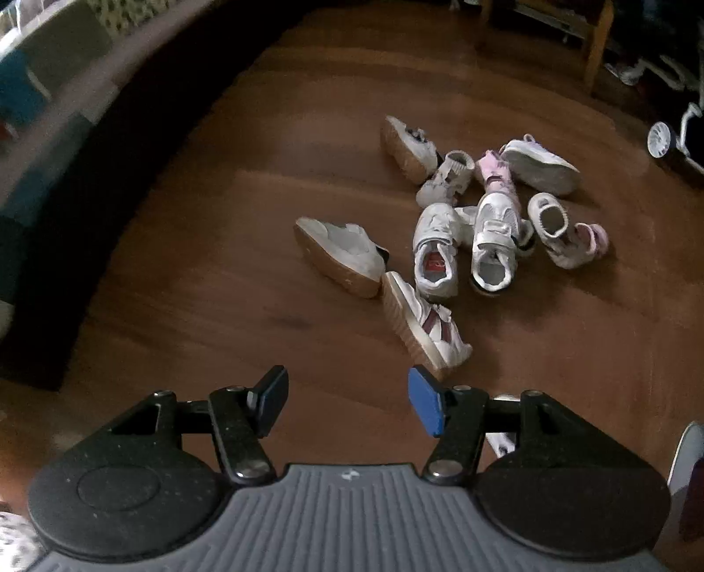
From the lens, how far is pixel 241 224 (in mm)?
579

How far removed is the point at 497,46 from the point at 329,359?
1093mm

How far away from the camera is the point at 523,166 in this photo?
52.6 cm

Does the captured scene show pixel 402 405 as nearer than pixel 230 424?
No

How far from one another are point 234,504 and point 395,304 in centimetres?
39.2

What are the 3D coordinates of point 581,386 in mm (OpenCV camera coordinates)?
(376, 145, 426)

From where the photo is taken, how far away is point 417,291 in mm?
466

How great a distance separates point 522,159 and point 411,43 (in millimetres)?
603

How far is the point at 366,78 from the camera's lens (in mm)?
719

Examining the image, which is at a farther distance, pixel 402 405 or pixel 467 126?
pixel 467 126

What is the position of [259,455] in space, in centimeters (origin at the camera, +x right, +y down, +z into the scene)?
(-2.0, 3.5, 6.6)

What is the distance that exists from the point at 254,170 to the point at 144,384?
46.5 cm

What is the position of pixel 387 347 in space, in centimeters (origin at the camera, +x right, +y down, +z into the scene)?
(5.6, 7.4, 48.0)

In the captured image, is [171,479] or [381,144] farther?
[381,144]

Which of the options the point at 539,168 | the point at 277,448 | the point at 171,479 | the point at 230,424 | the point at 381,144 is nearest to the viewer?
the point at 171,479

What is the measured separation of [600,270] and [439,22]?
1013 mm

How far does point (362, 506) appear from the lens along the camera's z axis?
0.168 feet

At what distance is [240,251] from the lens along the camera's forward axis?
1.831ft

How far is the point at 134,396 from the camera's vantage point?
0.479 metres

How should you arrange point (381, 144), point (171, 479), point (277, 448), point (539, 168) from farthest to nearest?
point (381, 144), point (539, 168), point (277, 448), point (171, 479)

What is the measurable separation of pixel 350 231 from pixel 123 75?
58.6 centimetres

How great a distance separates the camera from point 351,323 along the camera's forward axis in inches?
19.59

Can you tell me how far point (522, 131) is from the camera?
2.035 feet
